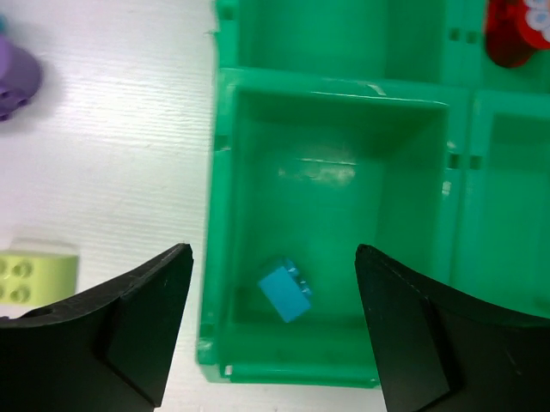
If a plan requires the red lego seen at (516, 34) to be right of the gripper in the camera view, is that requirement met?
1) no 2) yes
2) yes
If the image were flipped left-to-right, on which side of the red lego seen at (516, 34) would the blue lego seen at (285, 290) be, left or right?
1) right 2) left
1) right
